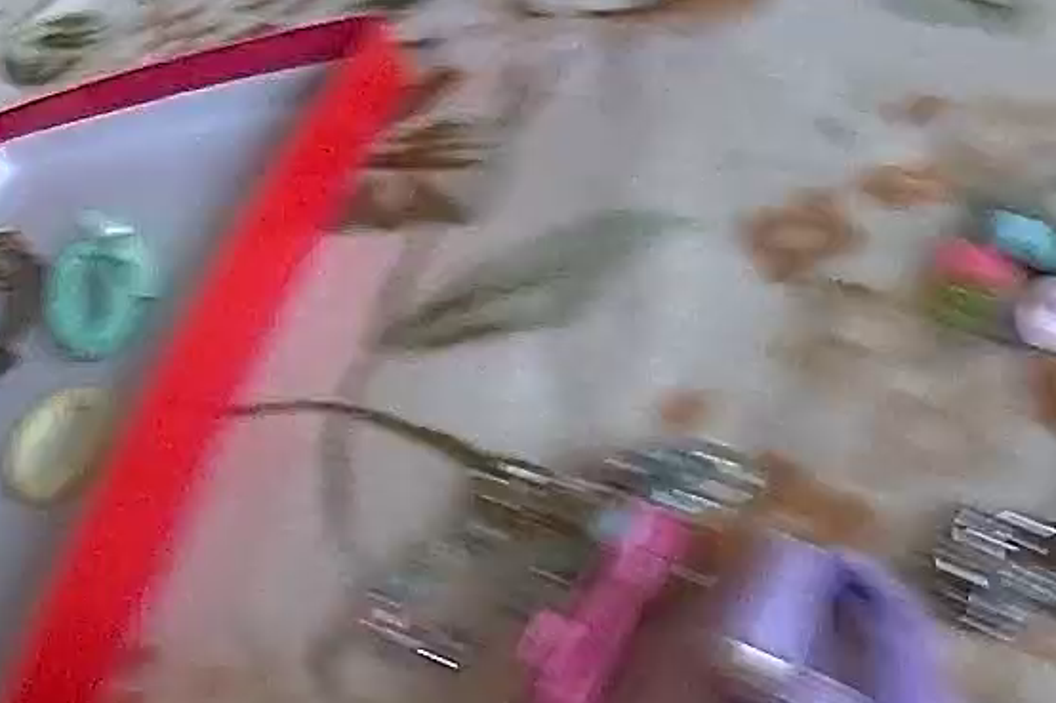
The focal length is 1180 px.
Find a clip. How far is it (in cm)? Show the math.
Pixel: (816, 618)
Edges: (731, 689), (937, 662)
Size in the image = √((937 - 731)² + (689 - 662)²) = 208 px
Physical size ≈ 3.2 cm
Depth = focal length · physical size / size in the image = 1180 · 3.2 / 208 = 18.2 cm
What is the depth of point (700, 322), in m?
0.25
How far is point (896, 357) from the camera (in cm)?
22.3
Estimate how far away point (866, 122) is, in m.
0.26
